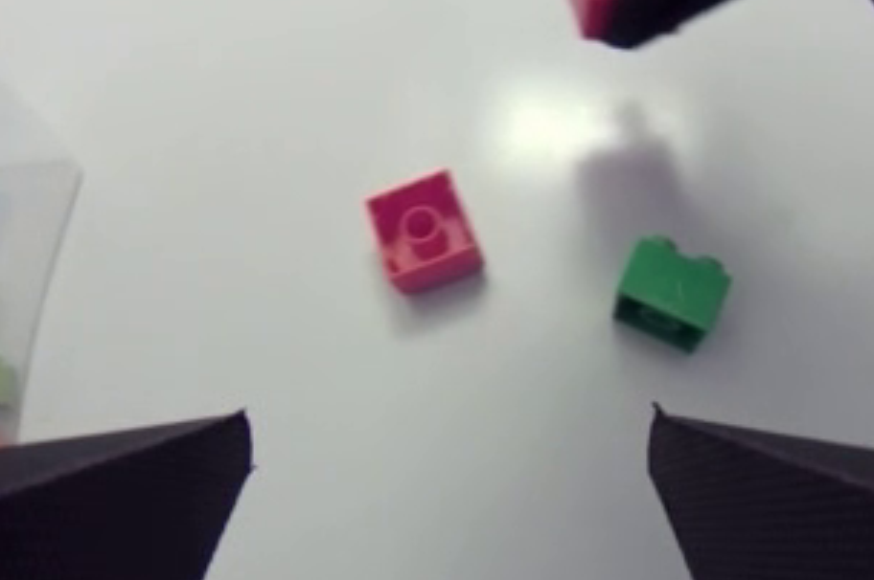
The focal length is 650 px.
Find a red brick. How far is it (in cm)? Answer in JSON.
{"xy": [426, 239], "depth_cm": 21.5}
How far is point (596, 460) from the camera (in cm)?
20.2
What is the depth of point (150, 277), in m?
0.258
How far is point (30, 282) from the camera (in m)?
0.257
